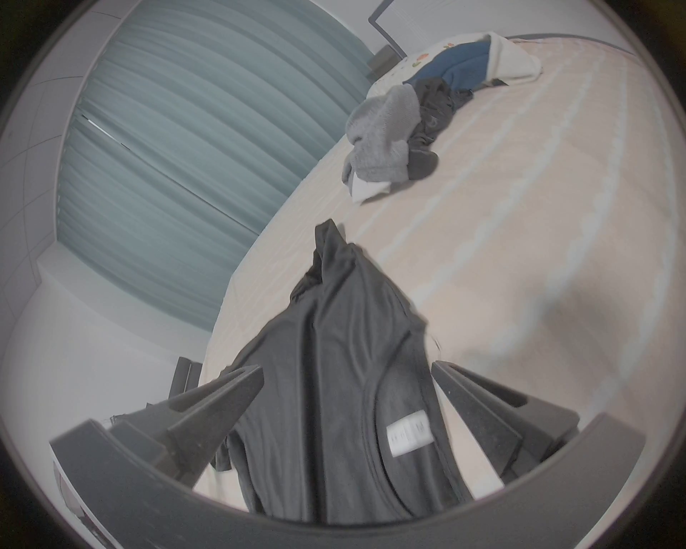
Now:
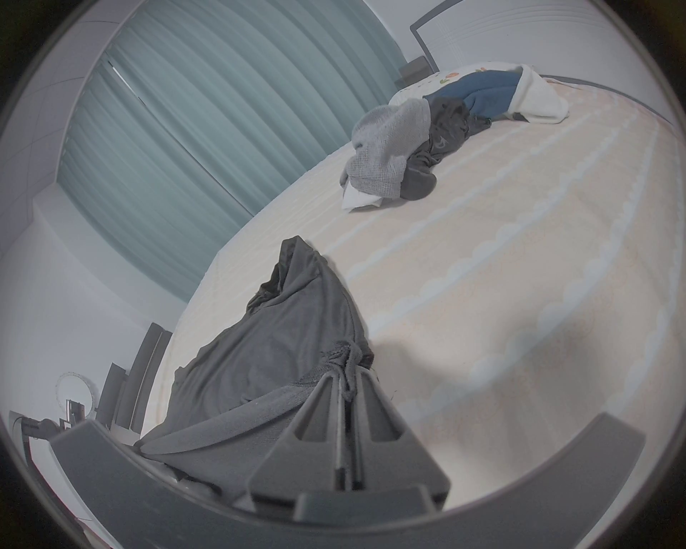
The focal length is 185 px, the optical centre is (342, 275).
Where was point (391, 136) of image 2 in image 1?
[388, 123]
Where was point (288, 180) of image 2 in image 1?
[286, 193]
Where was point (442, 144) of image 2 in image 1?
[434, 122]
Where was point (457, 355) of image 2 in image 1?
[505, 304]
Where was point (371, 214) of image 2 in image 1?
[383, 202]
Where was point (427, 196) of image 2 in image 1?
[433, 173]
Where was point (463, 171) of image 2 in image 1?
[461, 143]
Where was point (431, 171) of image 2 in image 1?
[430, 149]
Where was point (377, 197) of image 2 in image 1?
[386, 184]
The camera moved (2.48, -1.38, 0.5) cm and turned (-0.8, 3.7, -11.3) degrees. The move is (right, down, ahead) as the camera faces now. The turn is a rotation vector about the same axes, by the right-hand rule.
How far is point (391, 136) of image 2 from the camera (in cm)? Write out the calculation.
Match in image 1: (388, 123)
Lens distortion: too large to triangulate
Estimated depth ≈ 20.3 cm
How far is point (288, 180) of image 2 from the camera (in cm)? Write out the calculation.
Match in image 1: (286, 193)
Lens distortion: too large to triangulate
Estimated depth ≈ 131.2 cm
